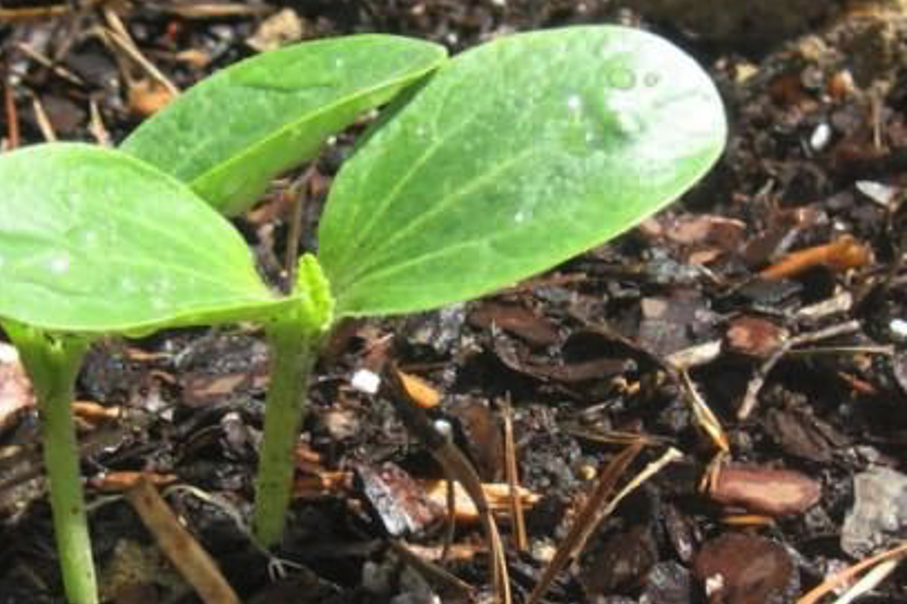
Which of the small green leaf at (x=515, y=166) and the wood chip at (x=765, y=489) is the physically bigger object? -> the small green leaf
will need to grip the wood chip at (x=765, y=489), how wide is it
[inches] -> 0.2 inches
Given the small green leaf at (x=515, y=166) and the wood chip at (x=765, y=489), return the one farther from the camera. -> the wood chip
